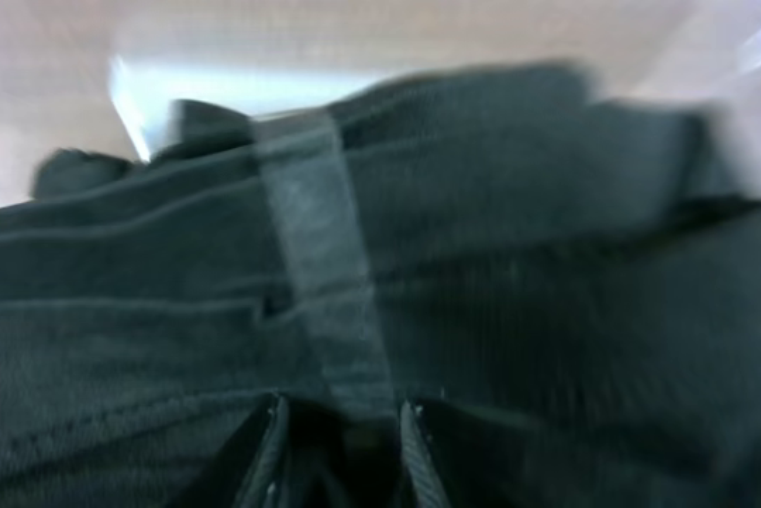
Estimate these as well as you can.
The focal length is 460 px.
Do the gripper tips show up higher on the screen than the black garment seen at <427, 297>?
No.

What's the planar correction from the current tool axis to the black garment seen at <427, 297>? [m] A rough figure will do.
0.03 metres right and 0.03 metres down.

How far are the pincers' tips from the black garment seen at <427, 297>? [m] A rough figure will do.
0.10 metres.

